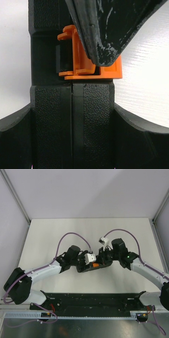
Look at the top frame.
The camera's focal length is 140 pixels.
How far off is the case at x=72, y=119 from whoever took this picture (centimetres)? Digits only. 11
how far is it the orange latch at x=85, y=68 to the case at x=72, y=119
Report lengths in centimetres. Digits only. 4
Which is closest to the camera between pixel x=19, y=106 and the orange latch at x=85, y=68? orange latch at x=85, y=68
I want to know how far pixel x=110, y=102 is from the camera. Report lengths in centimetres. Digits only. 12
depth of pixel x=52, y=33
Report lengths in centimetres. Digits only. 12
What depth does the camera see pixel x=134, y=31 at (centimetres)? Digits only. 7
